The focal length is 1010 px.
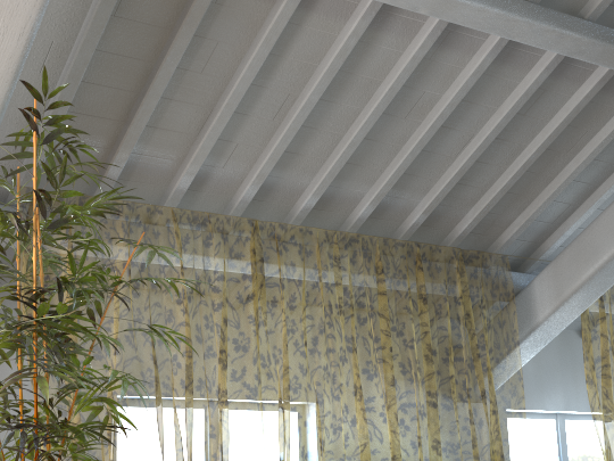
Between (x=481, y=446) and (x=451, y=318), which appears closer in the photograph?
(x=481, y=446)

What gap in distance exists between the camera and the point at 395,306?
10.6 meters

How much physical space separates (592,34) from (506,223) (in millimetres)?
1839

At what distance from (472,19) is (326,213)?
5.67 feet

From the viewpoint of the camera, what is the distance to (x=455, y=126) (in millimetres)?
6075

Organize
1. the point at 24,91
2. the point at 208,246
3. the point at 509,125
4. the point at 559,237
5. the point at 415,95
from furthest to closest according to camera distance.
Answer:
the point at 208,246, the point at 559,237, the point at 509,125, the point at 415,95, the point at 24,91

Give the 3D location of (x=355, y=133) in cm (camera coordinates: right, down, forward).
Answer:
(27, -54, 577)

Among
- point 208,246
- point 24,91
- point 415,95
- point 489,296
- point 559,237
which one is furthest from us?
point 489,296

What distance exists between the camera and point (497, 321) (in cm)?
1208

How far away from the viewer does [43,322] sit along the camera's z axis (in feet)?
11.5

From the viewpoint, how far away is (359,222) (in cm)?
642

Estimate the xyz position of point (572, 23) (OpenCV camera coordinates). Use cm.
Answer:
(139, -108, 545)

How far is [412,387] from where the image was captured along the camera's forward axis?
11410mm

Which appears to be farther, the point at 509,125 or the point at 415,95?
the point at 509,125

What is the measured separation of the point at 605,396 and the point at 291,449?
334 inches

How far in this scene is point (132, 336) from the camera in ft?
32.7

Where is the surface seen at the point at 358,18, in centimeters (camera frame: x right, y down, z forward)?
(25, -105, 511)

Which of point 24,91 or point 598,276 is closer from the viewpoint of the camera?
point 24,91

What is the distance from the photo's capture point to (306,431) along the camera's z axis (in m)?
10.6

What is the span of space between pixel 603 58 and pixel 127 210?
6467 mm

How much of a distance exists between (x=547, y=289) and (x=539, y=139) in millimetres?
1203

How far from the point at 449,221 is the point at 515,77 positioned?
125 centimetres

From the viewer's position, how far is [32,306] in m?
3.70
